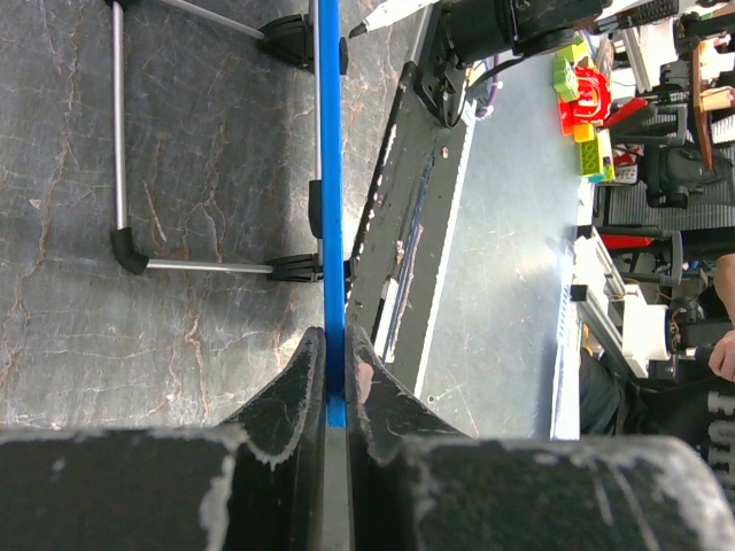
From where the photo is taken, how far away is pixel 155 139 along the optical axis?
268 millimetres

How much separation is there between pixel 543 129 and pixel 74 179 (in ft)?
2.289

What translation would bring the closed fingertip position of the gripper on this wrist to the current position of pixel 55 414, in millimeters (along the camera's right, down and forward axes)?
(-136, 46, 74)

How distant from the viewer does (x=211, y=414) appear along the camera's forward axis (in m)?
0.289

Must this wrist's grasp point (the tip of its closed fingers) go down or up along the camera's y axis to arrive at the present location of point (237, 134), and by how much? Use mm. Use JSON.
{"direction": "up", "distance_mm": 109}

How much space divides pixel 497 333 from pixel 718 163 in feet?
11.637

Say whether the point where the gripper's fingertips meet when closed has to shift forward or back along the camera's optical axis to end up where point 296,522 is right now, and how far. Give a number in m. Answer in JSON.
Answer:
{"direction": "back", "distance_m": 0.084}

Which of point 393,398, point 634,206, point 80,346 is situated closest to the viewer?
point 393,398

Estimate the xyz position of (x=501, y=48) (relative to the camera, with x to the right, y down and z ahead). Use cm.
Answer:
(13.2, -22.6, 49.9)

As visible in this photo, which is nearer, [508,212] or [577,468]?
[577,468]

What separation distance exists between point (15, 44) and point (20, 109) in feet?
0.098

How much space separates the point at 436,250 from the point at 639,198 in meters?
3.719

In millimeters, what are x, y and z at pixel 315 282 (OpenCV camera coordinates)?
(-38, 5, 360)

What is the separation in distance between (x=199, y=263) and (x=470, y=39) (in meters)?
0.373

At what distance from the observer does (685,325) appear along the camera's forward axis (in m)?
0.991

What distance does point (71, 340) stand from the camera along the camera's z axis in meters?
0.229

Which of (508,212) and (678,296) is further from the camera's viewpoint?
(678,296)

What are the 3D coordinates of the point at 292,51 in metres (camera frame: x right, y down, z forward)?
(-0.051, -0.152, 0.333)

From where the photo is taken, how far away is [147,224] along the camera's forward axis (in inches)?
10.31

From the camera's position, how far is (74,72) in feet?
0.773

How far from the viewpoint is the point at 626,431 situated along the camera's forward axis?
1093mm

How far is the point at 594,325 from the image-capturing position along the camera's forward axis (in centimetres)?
89.7

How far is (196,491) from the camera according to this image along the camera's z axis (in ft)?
0.116

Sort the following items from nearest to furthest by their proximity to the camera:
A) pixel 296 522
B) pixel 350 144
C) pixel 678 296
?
pixel 296 522
pixel 350 144
pixel 678 296

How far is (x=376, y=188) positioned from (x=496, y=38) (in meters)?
0.205

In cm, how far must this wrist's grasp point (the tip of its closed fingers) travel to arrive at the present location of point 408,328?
30.7

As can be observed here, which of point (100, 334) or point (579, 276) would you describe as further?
point (579, 276)
